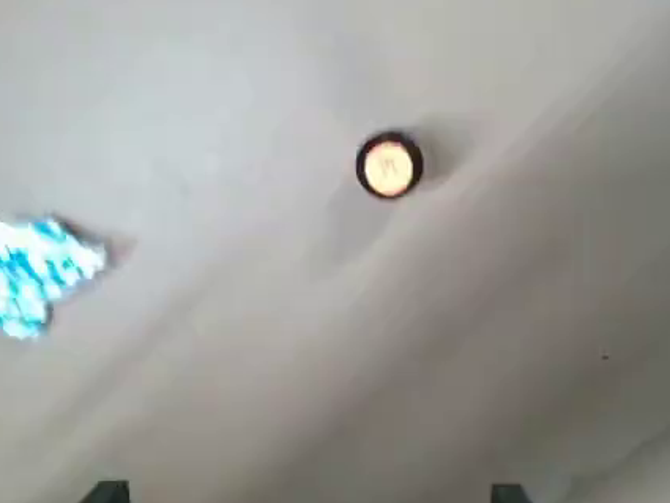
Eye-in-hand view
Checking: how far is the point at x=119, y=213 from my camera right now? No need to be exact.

Approximately 50cm.

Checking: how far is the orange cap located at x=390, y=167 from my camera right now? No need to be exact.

Approximately 38cm.

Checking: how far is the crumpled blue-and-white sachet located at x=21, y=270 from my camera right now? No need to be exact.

Approximately 50cm.

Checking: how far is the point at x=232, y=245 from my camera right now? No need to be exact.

Approximately 50cm.

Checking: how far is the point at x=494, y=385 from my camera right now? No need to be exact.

Approximately 50cm.

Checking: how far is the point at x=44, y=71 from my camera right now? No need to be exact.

Approximately 48cm.

